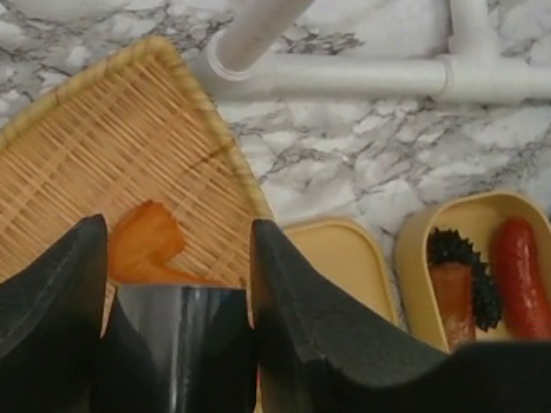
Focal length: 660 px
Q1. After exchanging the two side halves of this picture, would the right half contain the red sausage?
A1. No

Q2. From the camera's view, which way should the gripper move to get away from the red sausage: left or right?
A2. Left

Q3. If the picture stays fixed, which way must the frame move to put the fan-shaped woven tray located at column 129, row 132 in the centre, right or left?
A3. Left

